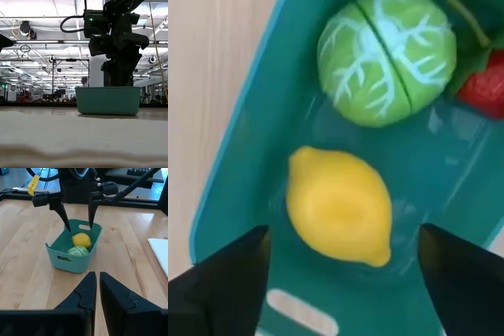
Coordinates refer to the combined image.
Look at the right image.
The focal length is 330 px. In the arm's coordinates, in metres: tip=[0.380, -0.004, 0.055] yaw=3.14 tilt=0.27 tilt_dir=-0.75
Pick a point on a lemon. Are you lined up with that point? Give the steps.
Lemon: pixel (339, 210)
Going straight down, the gripper lands at: (347, 226)
Gap right in the image ≈ -0.003 m
Gap up in the image ≈ 0.006 m
Image right, in the arm's axes = (cos(yaw), sin(yaw)) = (cos(3.14), sin(3.14)) = (-1.000, 0.002)
Image up, in the arm's axes = (-sin(yaw), cos(yaw)) = (-0.002, -1.000)
Move = gap right · image right + gap up · image up = -0.003 · (-1.000, 0.002) + 0.006 · (-0.002, -1.000) = (0.003, -0.006) m
Goal = tip + move = (0.380, -0.004) + (0.003, -0.006) = (0.383, -0.010) m
Length of the move = √(0.003² + (-0.006)²) = 0.007 m
Lined up (within 0.02 m)? 0.007 < 0.02, so yes
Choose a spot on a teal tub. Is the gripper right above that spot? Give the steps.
Teal tub: pixel (241, 202)
Going straight down, the gripper lands at: (347, 226)
Gap right in the image ≈ -0.048 m
Gap up in the image ≈ 0.004 m
Image right, in the arm's axes = (cos(yaw), sin(yaw)) = (cos(3.14), sin(3.14)) = (-1.000, 0.002)
Image up, in the arm's axes = (-sin(yaw), cos(yaw)) = (-0.002, -1.000)
Move = gap right · image right + gap up · image up = -0.048 · (-1.000, 0.002) + 0.004 · (-0.002, -1.000) = (0.048, -0.004) m
Goal = tip + move = (0.380, -0.004) + (0.048, -0.004) = (0.428, -0.008) m
Length of the move = √(0.048² + (-0.004)²) = 0.048 m
Lined up (within 0.02 m)? 0.048 ≥ 0.02, so no
